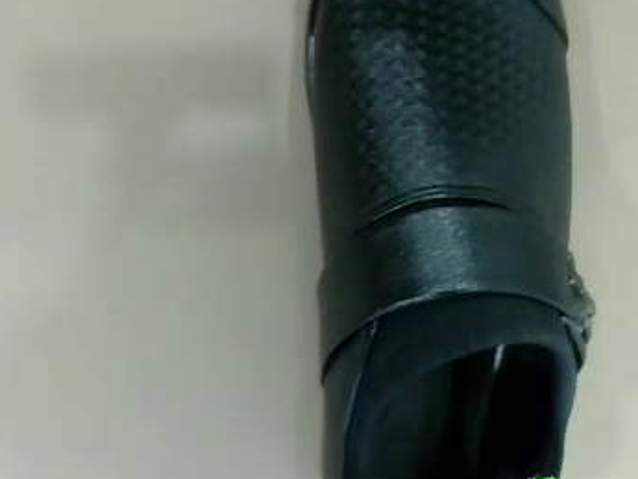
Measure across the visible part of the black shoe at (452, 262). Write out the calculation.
True size ≈ 6.5 cm
Edge pixels: (327, 268), (571, 257)
Size in the image = √((571 − 327)² + (268 − 257)²) = 244 px
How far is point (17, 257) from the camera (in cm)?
22.5
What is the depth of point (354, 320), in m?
0.163
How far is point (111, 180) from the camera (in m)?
0.219
